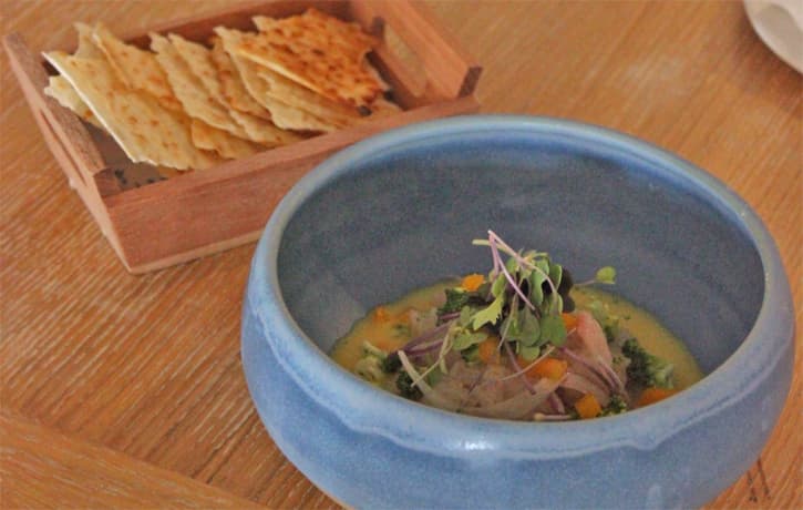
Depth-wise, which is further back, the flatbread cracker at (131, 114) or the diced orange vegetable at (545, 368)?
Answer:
flatbread cracker
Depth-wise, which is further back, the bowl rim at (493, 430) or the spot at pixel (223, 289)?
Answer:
spot at pixel (223, 289)
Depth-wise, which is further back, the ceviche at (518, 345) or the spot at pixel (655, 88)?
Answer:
spot at pixel (655, 88)
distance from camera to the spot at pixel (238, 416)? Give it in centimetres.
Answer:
69
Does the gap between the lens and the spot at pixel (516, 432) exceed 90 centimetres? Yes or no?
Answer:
No
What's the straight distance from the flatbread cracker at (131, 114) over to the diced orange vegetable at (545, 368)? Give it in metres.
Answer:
0.26
